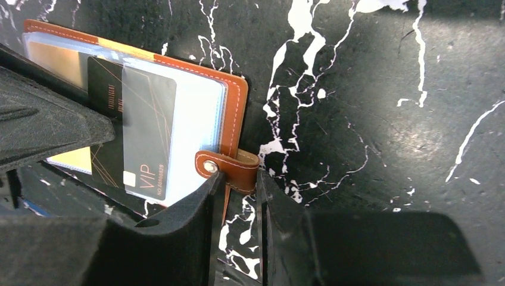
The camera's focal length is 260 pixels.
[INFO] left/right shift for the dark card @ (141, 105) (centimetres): 5.9 left
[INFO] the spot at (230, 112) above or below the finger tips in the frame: above
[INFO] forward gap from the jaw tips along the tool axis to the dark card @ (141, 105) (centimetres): 3.7
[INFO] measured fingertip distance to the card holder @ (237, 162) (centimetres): 1.1
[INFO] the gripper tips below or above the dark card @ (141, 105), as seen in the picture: below
